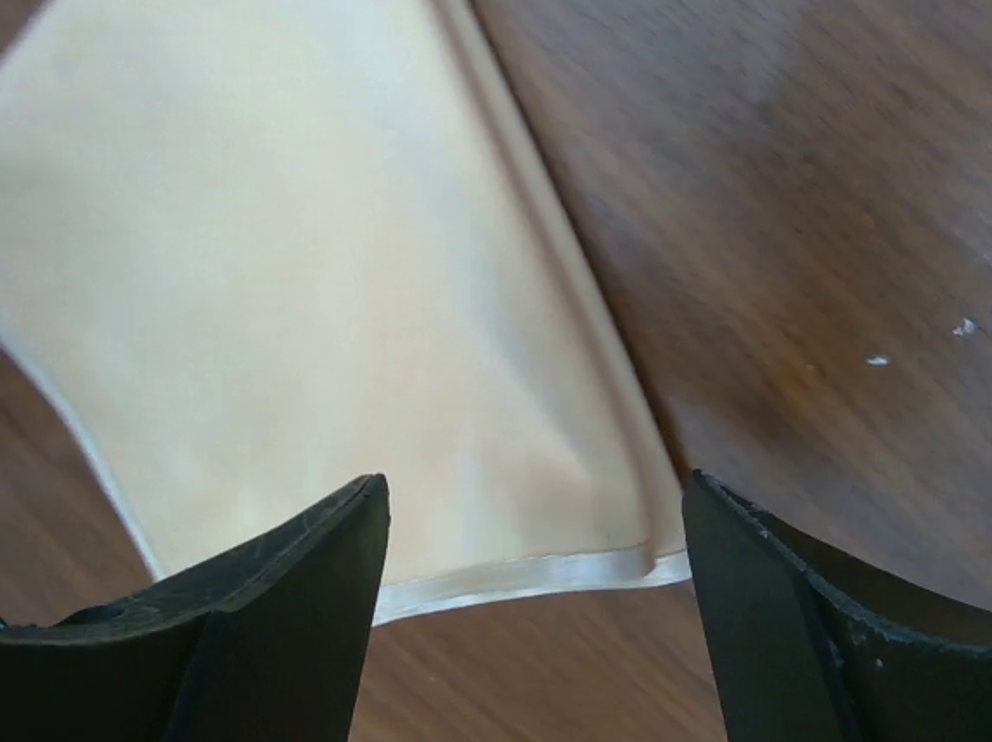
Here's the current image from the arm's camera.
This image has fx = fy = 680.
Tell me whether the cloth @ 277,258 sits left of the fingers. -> yes
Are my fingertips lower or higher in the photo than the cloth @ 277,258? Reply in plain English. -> The fingertips are lower in the photo.
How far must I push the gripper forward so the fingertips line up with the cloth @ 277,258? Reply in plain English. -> Around 4.2 inches forward.
